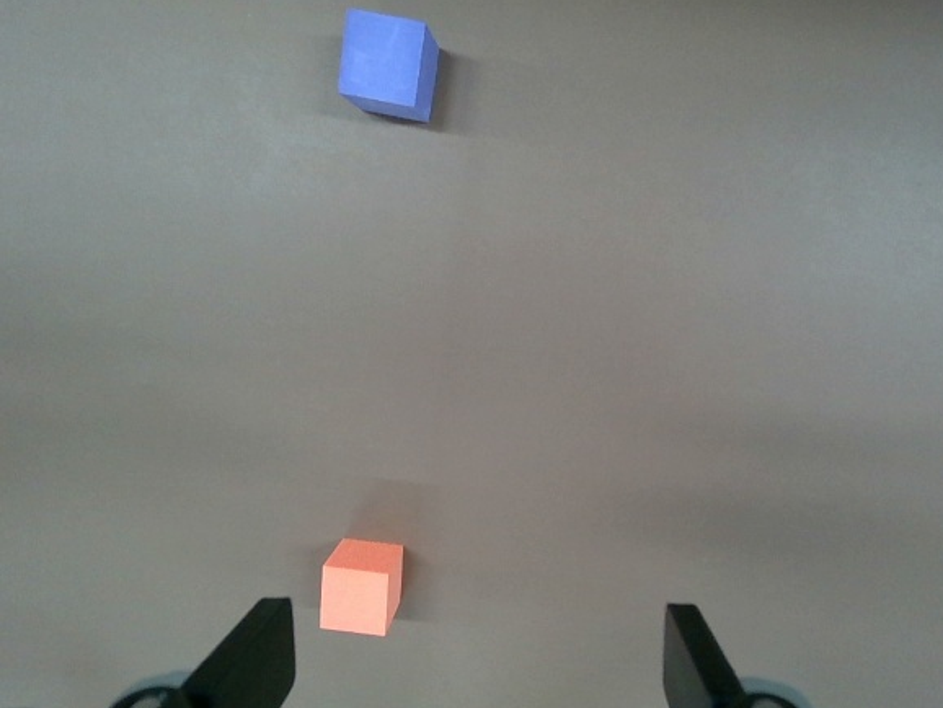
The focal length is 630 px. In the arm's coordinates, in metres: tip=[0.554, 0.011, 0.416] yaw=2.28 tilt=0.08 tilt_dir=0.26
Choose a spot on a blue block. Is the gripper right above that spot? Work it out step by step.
Blue block: pixel (389, 54)
Going straight down, the gripper lands at: (525, 363)
Gap right in the image ≈ -0.097 m
Gap up in the image ≈ 0.244 m
Image right, in the arm's axes = (cos(yaw), sin(yaw)) = (cos(2.28), sin(2.28)) = (-0.651, 0.759)
Image up, in the arm's axes = (-sin(yaw), cos(yaw)) = (-0.759, -0.651)
Move = gap right * image right + gap up * image up = -0.097 * (-0.651, 0.759) + 0.244 * (-0.759, -0.651) = (-0.122, -0.232) m
New position = tip + move = (0.554, 0.011) + (-0.122, -0.232) = (0.432, -0.221) m
Length of the move = sqrt((-0.122)^2 + (-0.232)^2) = 0.262 m
Lined up (within 0.02 m)? 0.262 >= 0.02, so no
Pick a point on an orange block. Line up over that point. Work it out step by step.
Orange block: pixel (361, 594)
Going straight down, the gripper lands at: (525, 363)
Gap right in the image ≈ -0.148 m
Gap up in the image ≈ -0.200 m
Image right, in the arm's axes = (cos(yaw), sin(yaw)) = (cos(2.28), sin(2.28)) = (-0.651, 0.759)
Image up, in the arm's axes = (-sin(yaw), cos(yaw)) = (-0.759, -0.651)
Move = gap right * image right + gap up * image up = -0.148 * (-0.651, 0.759) + (-0.200) * (-0.759, -0.651) = (0.248, 0.018) m
New position = tip + move = (0.554, 0.011) + (0.248, 0.018) = (0.802, 0.029) m
Length of the move = sqrt(0.248^2 + 0.018^2) = 0.249 m
Lined up before moving (within 0.02 m)? 0.249 >= 0.02, so no
